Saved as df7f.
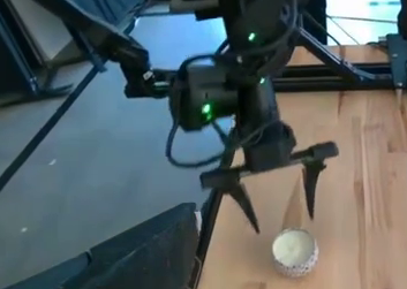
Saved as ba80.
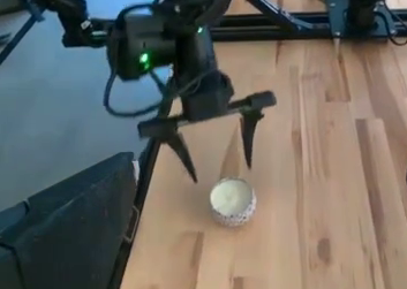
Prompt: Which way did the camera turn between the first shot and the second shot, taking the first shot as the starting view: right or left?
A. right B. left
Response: A

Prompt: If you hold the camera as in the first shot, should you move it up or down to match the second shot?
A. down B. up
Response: A

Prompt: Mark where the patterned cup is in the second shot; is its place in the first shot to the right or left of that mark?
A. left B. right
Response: B

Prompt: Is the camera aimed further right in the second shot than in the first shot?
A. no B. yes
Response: B

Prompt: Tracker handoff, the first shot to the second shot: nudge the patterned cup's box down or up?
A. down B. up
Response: B

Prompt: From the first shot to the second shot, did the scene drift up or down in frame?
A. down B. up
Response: B

